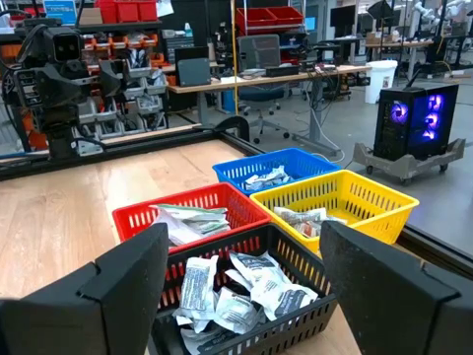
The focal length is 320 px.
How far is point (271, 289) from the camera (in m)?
0.273
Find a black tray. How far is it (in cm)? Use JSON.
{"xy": [282, 333], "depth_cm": 24.0}
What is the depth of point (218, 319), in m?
0.254
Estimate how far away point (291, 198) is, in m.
0.404
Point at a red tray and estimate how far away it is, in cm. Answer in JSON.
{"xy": [214, 196], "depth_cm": 42.1}
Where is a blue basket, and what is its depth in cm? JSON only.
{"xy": [304, 166], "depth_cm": 50.3}
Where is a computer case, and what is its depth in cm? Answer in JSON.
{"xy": [415, 113], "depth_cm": 216.2}
